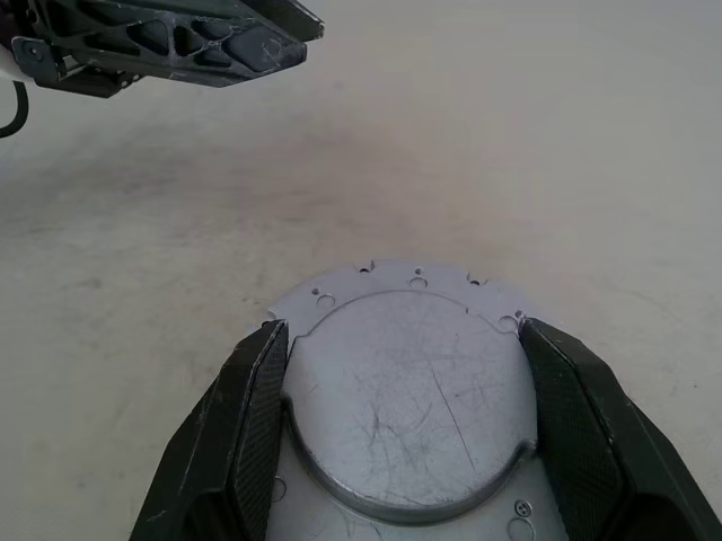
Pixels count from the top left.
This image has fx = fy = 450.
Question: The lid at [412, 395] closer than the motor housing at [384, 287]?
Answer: Yes

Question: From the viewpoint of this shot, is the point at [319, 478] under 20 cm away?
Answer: Yes

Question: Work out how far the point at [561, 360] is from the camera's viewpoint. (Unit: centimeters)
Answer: About 8.5 cm

